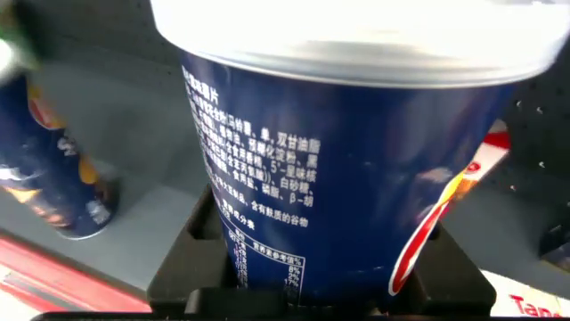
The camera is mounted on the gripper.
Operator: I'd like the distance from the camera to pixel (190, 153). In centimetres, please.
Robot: 43.5 cm
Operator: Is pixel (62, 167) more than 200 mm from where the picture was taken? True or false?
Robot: true
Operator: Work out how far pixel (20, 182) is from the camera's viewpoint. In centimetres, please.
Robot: 22.9 cm
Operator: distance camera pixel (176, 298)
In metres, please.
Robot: 0.068 m
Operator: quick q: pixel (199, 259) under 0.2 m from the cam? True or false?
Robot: true
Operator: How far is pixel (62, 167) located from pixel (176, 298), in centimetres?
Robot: 24.9 cm
